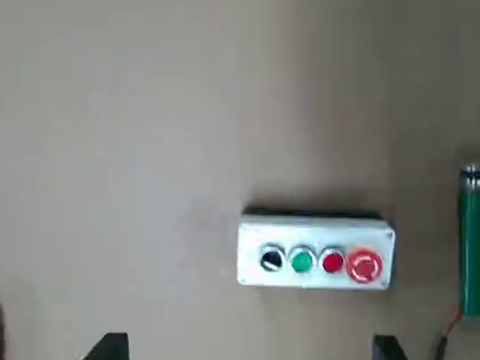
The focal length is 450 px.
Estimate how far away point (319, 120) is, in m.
0.518
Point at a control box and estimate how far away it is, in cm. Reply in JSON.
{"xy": [315, 254], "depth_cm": 48.7}
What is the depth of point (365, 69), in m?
0.504
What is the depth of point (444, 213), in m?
0.552
